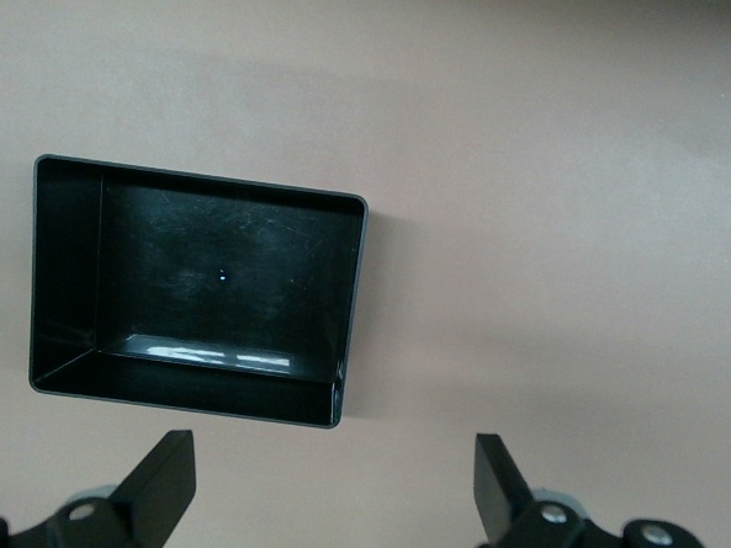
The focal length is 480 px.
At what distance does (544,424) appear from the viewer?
58.9 centimetres

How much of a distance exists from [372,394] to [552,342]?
228 millimetres

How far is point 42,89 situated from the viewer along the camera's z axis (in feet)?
1.77

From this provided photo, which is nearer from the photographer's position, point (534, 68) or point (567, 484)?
point (534, 68)

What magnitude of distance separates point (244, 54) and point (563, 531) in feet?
1.82

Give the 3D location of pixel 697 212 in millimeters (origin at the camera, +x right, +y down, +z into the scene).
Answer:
(389, -72, 549)

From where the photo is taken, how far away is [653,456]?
0.59 m

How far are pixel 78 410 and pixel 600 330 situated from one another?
2.144ft

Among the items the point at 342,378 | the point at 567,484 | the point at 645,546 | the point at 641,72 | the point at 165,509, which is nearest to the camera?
the point at 645,546

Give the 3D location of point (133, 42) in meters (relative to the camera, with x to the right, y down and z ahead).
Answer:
(-0.259, -0.260, 0.531)

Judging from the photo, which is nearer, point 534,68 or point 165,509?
point 165,509

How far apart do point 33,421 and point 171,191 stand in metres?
0.34

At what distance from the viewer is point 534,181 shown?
1.793 ft

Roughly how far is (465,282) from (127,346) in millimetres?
417

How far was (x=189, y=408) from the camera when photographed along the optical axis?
0.49 m

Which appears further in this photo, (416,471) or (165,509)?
(416,471)

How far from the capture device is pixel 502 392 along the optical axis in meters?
0.58

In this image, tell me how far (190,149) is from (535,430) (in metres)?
0.54

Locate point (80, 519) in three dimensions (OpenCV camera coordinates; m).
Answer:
(-0.062, 0.053, 0.104)

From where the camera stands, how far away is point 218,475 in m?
0.61

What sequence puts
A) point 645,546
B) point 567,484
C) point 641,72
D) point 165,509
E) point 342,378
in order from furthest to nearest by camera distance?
1. point 567,484
2. point 641,72
3. point 342,378
4. point 165,509
5. point 645,546

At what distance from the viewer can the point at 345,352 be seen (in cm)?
49.0

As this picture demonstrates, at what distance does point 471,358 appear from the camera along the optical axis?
1.898 ft
